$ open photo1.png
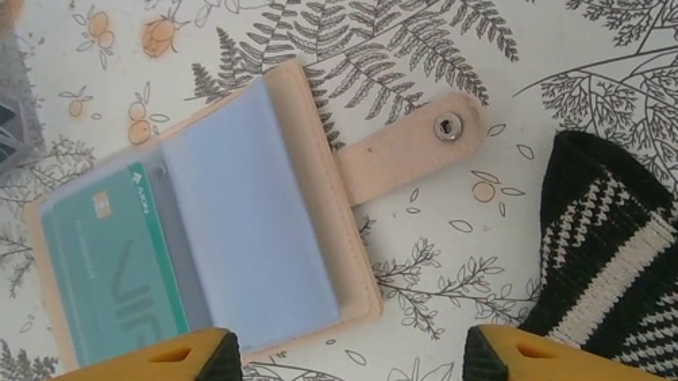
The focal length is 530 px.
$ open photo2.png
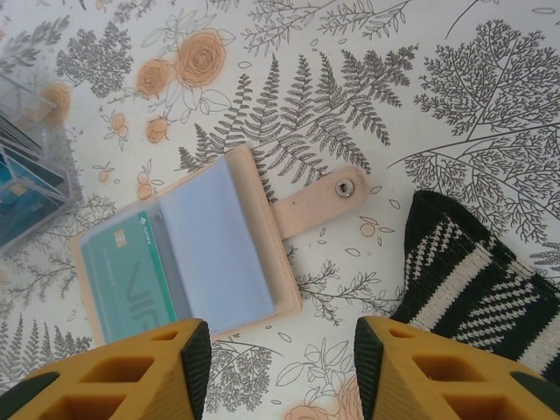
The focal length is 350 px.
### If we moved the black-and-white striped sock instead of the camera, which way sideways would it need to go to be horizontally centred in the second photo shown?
left

